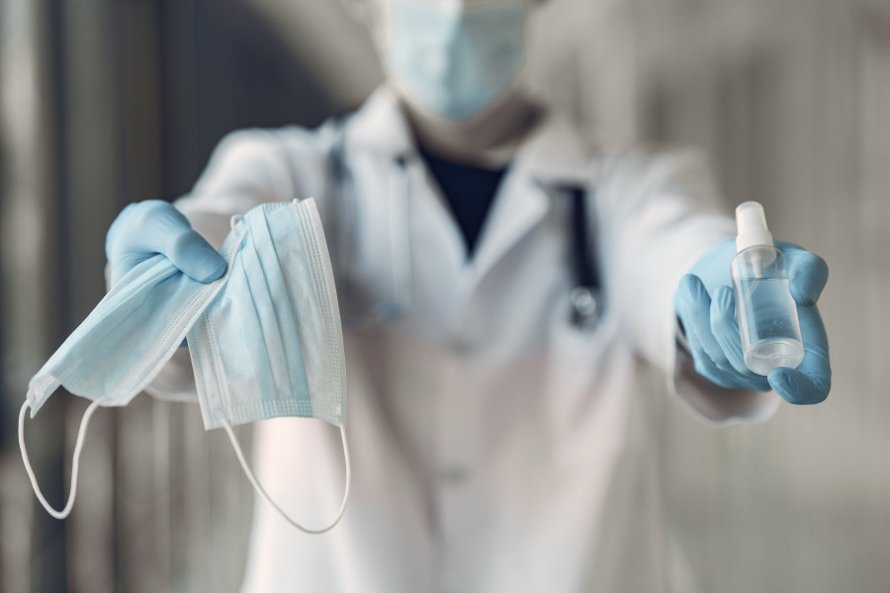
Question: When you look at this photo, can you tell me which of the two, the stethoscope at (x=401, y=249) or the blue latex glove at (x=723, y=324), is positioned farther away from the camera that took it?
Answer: the stethoscope

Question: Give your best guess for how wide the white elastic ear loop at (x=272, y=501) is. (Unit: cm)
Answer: 7.6 cm

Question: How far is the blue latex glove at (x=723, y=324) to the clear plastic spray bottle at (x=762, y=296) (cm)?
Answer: 3.3 cm

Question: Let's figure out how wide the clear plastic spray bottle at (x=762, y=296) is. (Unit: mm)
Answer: 35 mm

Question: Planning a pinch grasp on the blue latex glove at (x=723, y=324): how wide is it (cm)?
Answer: 10.7 cm

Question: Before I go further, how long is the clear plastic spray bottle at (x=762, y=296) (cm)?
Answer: 10.7 cm

